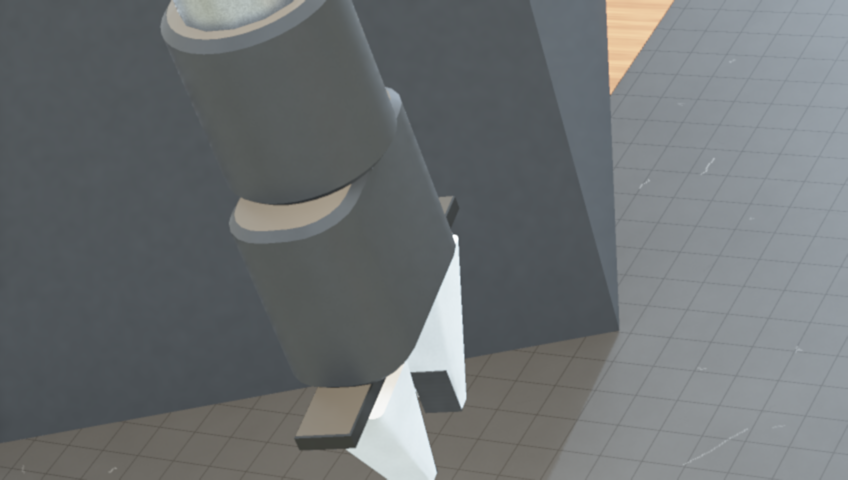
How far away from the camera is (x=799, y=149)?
122.6 cm

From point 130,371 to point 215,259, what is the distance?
0.072 m

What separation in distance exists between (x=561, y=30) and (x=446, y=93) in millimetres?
85

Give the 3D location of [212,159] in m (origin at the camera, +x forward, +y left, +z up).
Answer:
(1.108, 0.086, 0.033)

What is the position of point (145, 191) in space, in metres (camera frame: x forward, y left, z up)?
(1.118, 0.114, 0.020)

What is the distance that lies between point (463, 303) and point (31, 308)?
0.598 feet

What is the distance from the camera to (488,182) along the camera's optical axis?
1110mm

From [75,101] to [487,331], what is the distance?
0.200m

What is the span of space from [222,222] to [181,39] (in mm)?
348

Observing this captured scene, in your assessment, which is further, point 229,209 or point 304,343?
point 229,209

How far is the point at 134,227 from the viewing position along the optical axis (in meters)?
1.129

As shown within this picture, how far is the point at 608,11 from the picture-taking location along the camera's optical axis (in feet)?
4.465

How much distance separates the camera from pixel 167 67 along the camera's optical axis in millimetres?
1083

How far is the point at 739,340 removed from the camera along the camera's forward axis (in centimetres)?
112.8

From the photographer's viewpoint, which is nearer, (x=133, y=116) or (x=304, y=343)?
(x=304, y=343)

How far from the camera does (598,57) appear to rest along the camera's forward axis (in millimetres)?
1279

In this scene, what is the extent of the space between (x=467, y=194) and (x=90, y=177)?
154 millimetres

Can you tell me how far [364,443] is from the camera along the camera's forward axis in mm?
846

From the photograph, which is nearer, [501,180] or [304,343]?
[304,343]

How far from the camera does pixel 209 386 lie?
1.178 m

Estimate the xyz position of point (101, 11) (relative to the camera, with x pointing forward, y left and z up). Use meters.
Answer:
(1.068, 0.126, 0.089)
